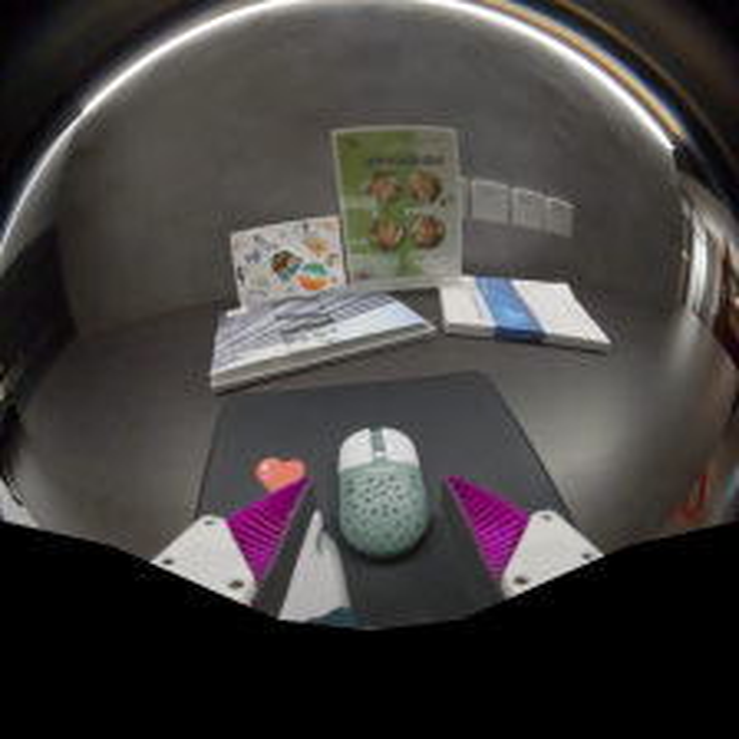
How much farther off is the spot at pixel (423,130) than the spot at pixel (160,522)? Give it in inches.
7.4 in
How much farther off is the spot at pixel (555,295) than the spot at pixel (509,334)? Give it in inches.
3.9 in
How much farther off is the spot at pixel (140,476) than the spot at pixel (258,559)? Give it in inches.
4.9 in
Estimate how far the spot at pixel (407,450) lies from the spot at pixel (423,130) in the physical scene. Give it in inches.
19.4 in
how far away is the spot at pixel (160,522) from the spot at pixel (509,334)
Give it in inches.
18.8 in
